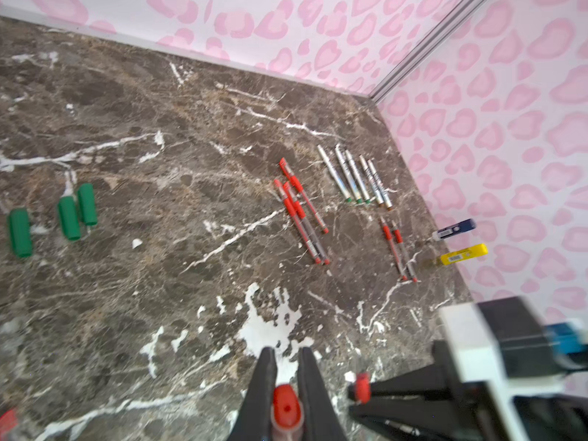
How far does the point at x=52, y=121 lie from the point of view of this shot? The depth is 267 millimeters.
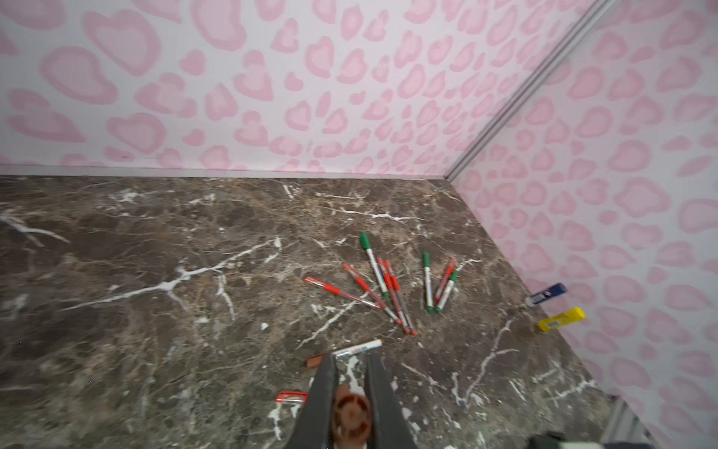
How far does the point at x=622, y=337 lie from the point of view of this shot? The depth is 631 millimeters.
